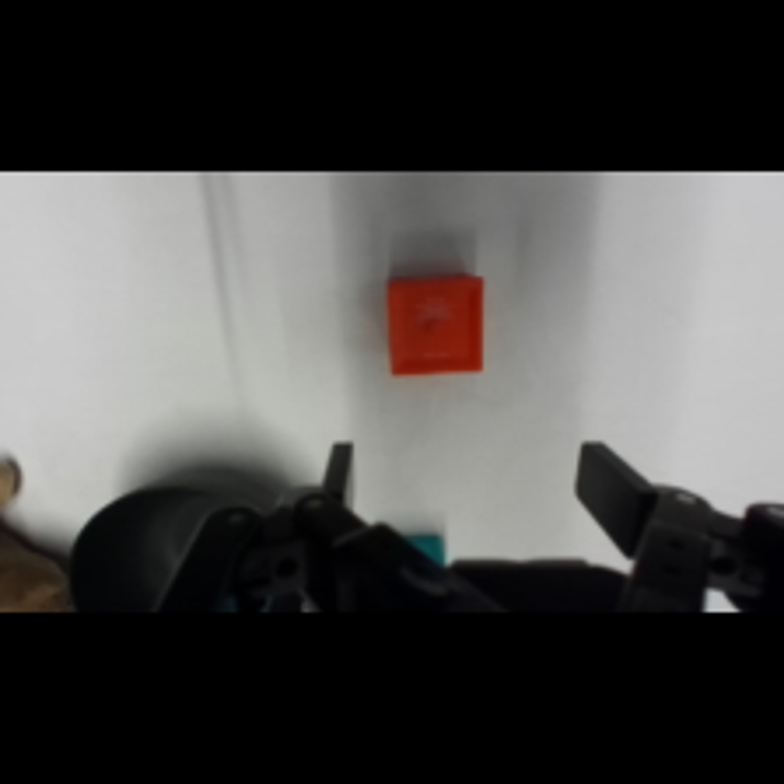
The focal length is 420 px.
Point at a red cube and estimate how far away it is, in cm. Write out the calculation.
Position in the image: (435, 323)
Opposite edges: (434, 278), (434, 372)
Apparent size = 372 − 278 = 94 px
Real size ≈ 5.5 cm
Depth = focal length × real size / apparent size = 420 × 5.5 / 94 = 24.6 cm
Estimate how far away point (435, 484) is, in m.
0.326
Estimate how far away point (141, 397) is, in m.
0.310
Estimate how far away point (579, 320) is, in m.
0.291
